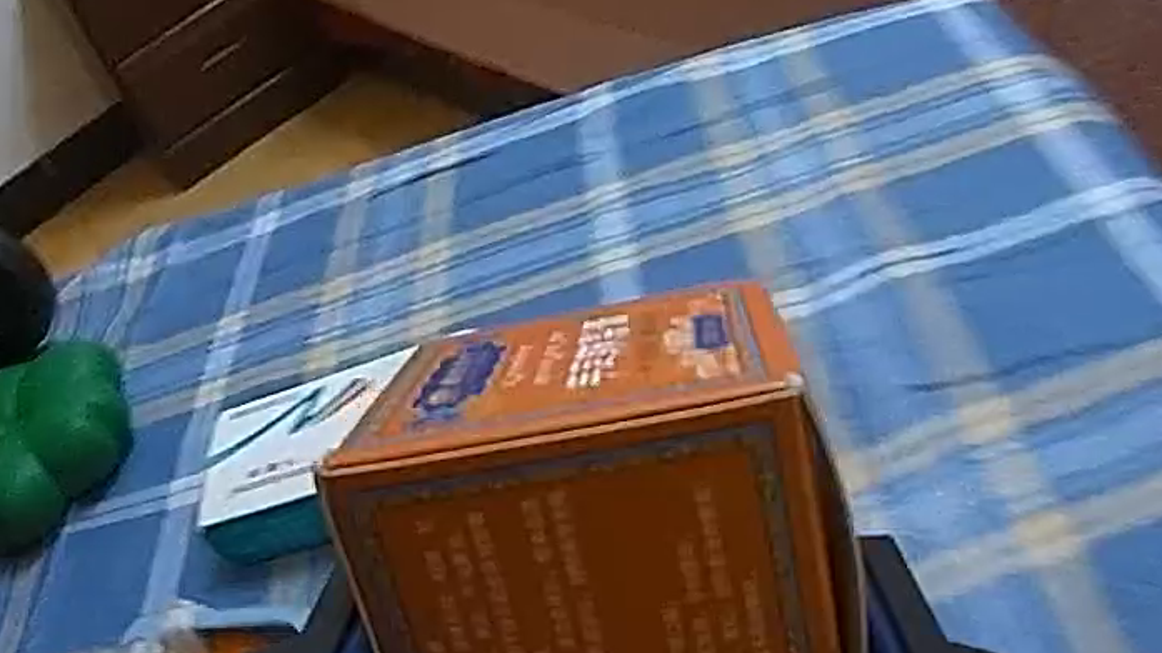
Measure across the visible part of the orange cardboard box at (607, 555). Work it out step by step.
Actual size ≈ 5.0 cm
Endpoints: (354, 604), (847, 509)
Size in the image = √((847 − 354)² + (604 − 509)²) = 502 px
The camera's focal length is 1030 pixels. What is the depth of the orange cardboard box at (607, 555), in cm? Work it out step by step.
Depth = focal length × actual size ÷ size in the image = 1030 × 5.0 ÷ 502 = 10.3 cm
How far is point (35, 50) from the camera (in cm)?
184.7
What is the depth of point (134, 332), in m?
0.399
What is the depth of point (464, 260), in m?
0.362
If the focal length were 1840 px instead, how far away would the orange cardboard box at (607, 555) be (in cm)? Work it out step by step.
Depth = focal length × actual size ÷ size in the image = 1840 × 5.0 ÷ 502 = 18.3 cm
